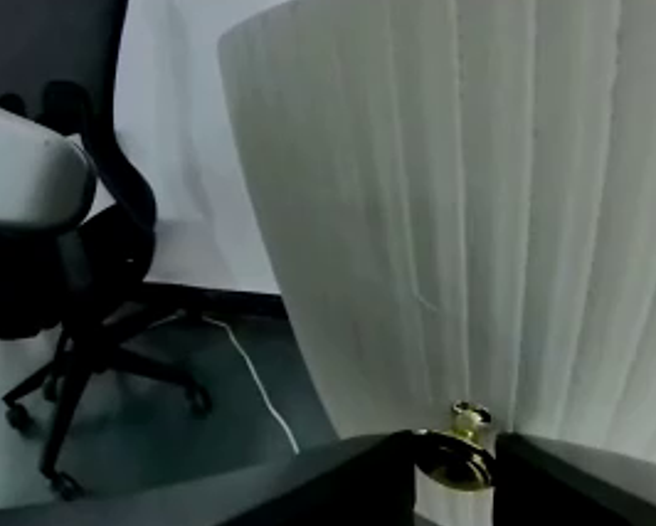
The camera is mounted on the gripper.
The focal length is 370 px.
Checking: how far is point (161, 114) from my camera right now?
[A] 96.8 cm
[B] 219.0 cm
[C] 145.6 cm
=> [A]
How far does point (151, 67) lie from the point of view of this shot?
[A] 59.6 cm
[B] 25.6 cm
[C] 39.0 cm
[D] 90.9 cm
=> [D]
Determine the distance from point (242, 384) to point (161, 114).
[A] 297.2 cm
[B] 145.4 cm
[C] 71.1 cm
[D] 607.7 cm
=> [C]
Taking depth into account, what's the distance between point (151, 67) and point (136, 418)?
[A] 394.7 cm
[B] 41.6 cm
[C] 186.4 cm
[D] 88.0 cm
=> [D]
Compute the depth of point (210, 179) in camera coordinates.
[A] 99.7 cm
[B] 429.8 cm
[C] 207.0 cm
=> [A]
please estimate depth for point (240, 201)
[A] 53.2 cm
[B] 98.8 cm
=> [B]
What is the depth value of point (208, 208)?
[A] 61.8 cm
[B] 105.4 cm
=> [B]
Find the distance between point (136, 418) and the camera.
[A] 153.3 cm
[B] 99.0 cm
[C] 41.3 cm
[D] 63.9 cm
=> [B]
